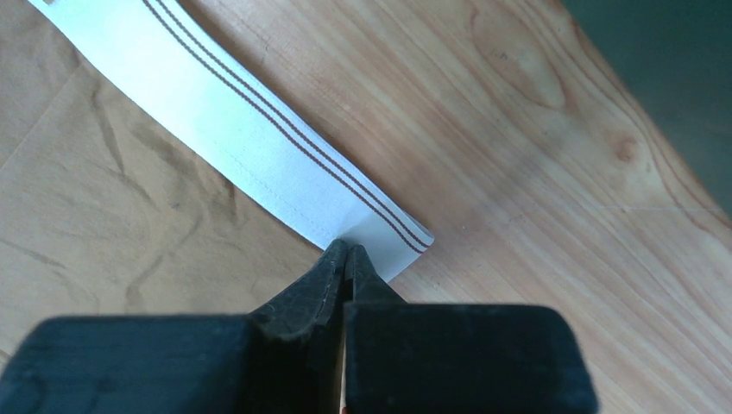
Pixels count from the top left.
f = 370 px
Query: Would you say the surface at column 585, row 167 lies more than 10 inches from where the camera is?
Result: No.
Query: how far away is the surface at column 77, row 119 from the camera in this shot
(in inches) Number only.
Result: 5.1
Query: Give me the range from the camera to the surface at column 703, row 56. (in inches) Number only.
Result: 4.7
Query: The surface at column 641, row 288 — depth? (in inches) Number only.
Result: 6.3
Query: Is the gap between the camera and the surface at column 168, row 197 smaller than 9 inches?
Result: Yes.
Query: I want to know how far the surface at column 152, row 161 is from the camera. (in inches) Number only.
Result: 5.4
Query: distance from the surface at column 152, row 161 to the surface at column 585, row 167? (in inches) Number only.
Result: 6.4
